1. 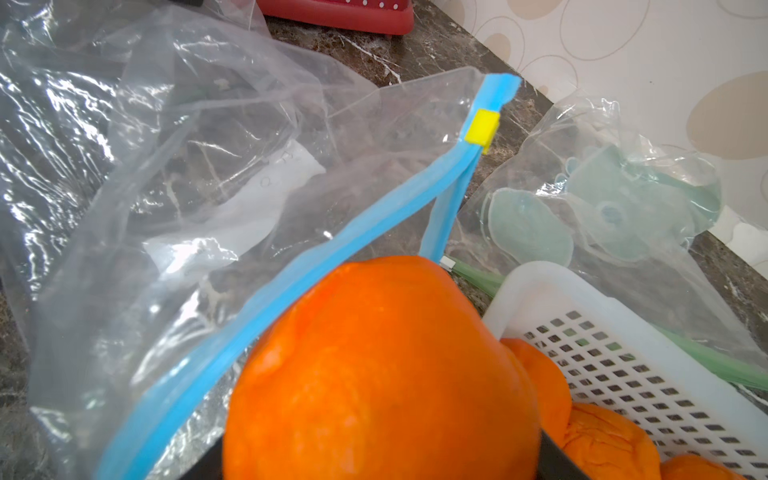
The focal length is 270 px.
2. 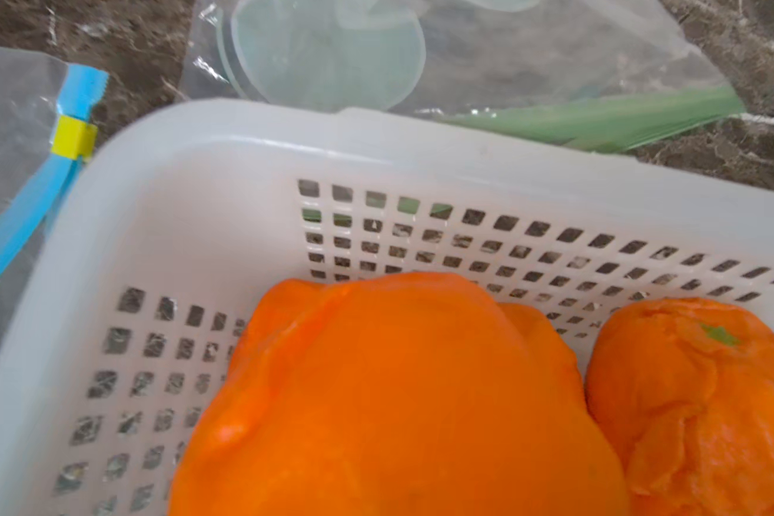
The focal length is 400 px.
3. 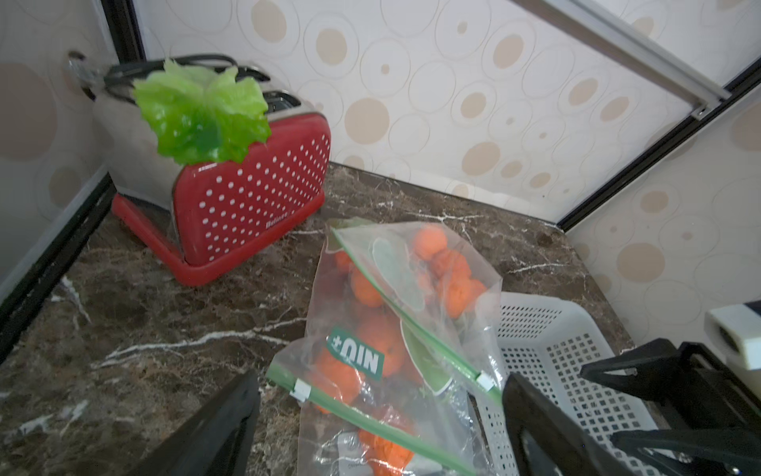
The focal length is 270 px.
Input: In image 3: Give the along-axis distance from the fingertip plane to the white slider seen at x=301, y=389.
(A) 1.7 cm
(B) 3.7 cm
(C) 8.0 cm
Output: C
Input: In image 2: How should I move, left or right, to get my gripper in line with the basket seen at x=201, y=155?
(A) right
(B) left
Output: B
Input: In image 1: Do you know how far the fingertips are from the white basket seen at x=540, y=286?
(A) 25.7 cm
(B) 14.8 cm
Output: B
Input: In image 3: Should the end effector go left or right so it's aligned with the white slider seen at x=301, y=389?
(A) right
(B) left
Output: B
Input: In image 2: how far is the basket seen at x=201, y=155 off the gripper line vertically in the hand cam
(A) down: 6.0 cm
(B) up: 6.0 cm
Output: B
